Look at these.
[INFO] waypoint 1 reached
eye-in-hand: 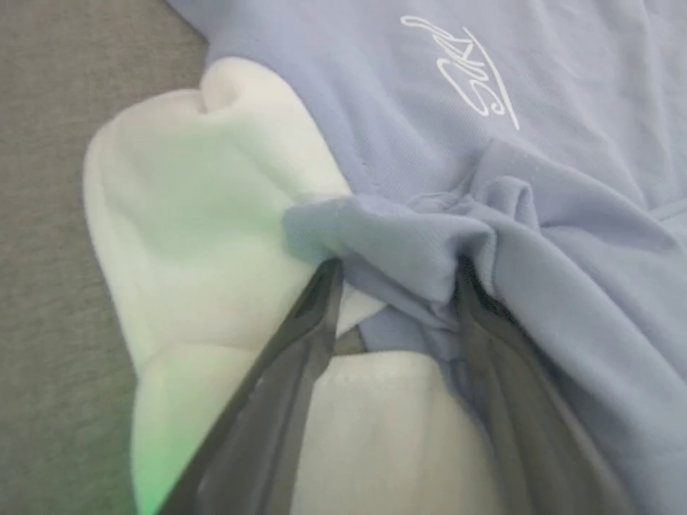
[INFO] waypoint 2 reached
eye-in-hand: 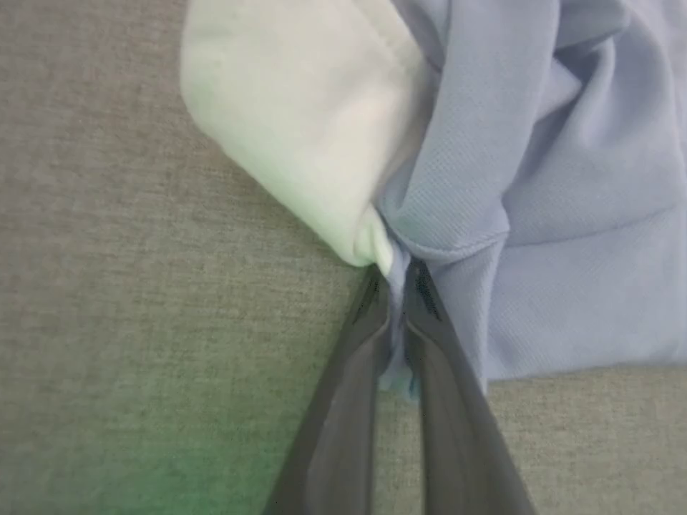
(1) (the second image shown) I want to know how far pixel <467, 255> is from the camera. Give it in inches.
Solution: 3.7
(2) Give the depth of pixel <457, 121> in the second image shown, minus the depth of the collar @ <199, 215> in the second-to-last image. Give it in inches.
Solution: -1.0
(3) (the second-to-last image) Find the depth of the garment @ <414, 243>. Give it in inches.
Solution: 3.5
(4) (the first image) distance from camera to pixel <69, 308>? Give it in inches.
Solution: 3.9
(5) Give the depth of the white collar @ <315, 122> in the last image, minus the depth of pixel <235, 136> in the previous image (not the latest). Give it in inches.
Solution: -0.8
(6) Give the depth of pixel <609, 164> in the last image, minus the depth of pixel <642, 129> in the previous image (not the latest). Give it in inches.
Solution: -2.1
